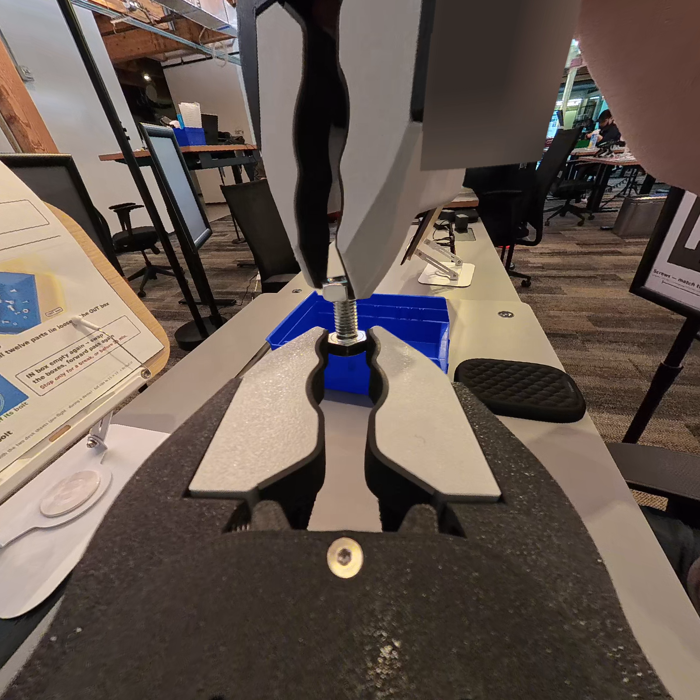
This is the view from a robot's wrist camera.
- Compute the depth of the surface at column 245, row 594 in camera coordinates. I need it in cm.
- I'd estimate 4.5 cm.
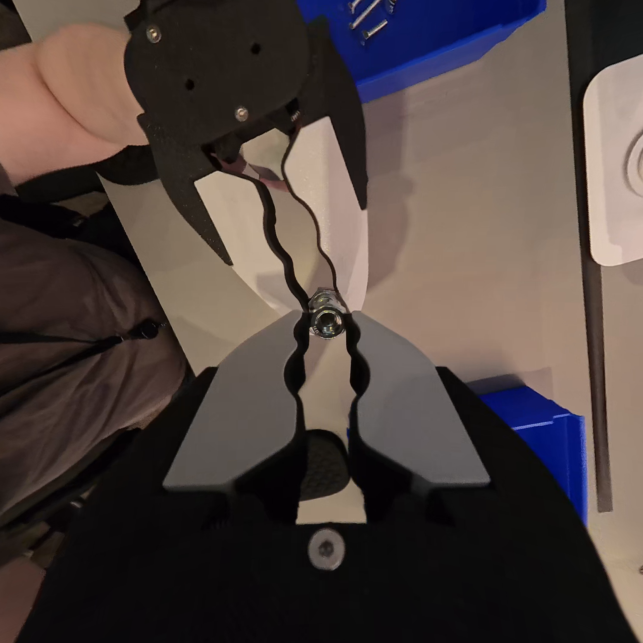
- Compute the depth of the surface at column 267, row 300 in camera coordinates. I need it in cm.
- I'd estimate 16.4 cm.
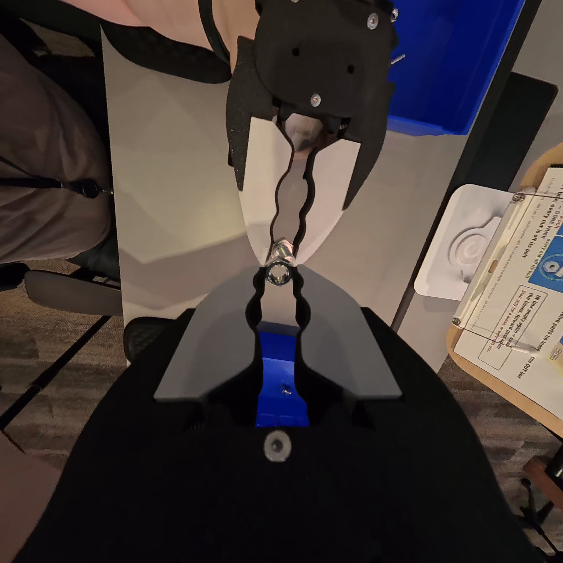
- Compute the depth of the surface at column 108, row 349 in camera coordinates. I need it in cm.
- I'd estimate 132.7 cm.
